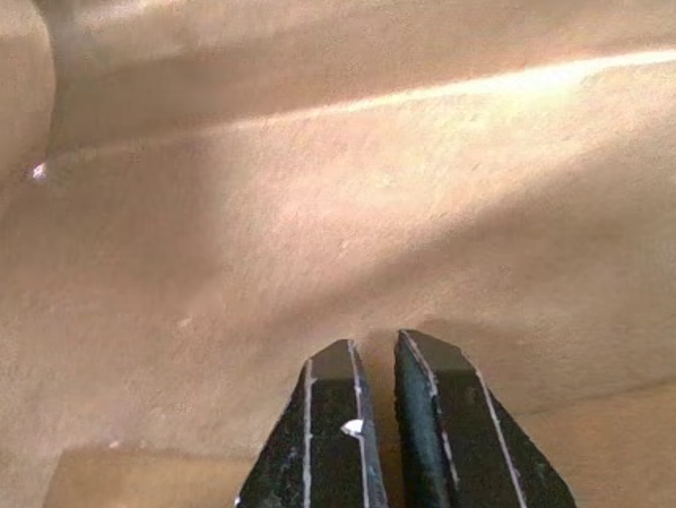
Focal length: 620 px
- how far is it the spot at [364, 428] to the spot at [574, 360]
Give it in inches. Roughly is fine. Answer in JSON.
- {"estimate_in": 2}
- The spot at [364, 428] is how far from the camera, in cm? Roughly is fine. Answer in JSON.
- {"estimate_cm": 7}
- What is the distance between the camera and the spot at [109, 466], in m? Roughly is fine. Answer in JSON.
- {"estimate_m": 0.10}
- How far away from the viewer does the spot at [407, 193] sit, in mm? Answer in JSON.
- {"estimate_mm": 119}
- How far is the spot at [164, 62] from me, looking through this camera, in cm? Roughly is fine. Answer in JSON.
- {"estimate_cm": 13}
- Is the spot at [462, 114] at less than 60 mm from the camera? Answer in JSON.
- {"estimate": false}
